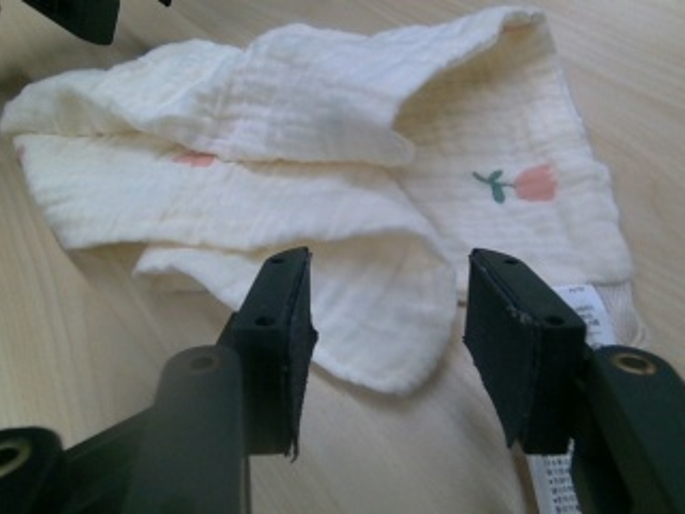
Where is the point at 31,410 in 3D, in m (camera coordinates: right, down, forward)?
(-0.104, 0.051, 0.155)

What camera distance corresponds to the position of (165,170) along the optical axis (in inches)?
7.78

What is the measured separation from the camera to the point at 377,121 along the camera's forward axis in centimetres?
16.5

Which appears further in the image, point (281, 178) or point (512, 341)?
point (281, 178)

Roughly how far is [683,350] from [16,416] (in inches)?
8.15

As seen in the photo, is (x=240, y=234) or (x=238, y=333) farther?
(x=240, y=234)

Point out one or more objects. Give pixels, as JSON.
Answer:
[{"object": "white care label", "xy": [583, 311]}]

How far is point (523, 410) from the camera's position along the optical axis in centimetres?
7.5

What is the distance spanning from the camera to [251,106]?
18.8 cm

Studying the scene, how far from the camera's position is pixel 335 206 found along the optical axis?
16.7cm

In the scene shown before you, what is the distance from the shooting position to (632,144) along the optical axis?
0.553 ft

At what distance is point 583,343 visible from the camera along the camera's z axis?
0.071m

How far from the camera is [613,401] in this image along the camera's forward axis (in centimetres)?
6.1

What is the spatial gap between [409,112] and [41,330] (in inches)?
6.65

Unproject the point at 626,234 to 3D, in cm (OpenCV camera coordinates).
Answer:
(9.2, -0.7, 14.9)

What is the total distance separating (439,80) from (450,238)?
8.3cm

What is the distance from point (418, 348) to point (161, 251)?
0.103 m

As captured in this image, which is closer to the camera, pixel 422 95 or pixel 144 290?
pixel 144 290
